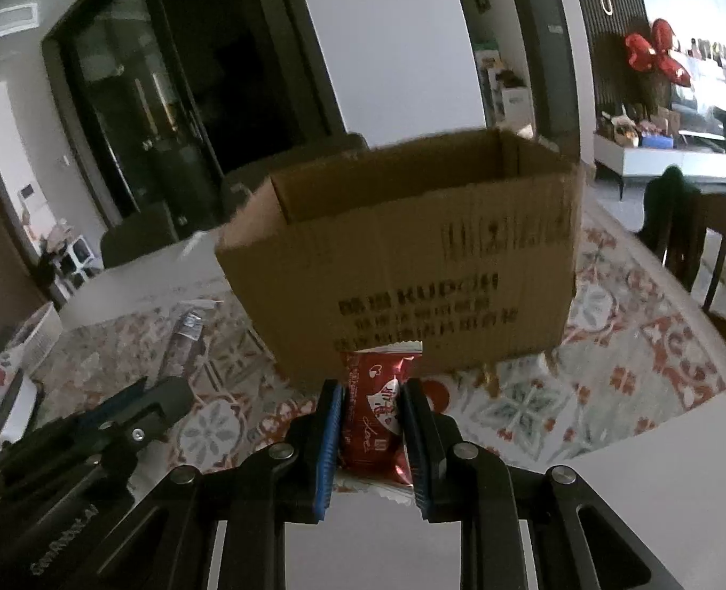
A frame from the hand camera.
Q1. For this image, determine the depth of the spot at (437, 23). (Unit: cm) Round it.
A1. 95

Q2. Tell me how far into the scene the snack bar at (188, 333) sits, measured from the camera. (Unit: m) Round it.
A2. 0.14

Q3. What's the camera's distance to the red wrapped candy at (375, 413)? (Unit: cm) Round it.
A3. 11

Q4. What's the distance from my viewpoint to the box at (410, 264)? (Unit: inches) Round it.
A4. 7

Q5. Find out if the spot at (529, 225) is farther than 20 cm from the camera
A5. No

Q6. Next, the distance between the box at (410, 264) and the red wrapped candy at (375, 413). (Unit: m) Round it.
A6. 0.10

